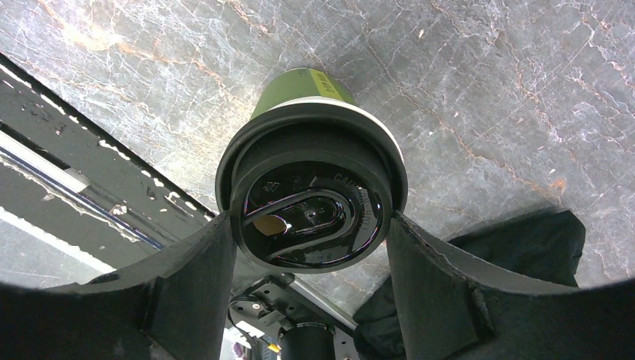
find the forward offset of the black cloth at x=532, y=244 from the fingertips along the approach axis around 6.5 centimetres
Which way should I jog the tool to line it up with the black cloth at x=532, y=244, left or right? right
